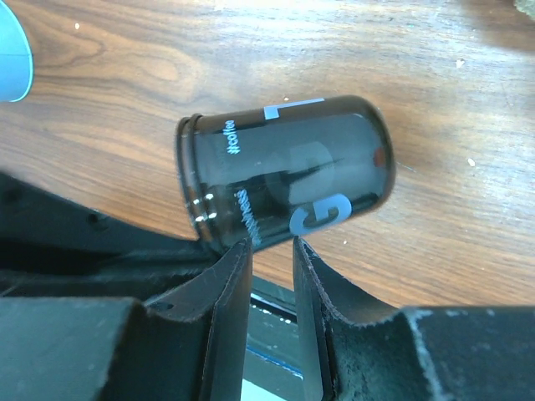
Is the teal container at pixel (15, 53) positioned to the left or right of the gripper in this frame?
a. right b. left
b. left
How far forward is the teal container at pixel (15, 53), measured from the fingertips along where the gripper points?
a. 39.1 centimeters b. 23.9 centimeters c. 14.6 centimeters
b. 23.9 centimeters
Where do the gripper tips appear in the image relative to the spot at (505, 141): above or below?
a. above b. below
b. below
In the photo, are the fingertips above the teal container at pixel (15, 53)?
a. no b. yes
a. no
